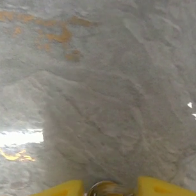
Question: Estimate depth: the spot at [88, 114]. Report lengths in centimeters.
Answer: 8.8cm.

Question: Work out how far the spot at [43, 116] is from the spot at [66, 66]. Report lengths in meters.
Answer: 0.020m.

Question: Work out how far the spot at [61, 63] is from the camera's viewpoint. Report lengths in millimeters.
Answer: 82mm.

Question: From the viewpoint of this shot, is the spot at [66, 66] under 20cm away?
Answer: Yep.

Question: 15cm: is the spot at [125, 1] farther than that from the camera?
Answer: Nope.

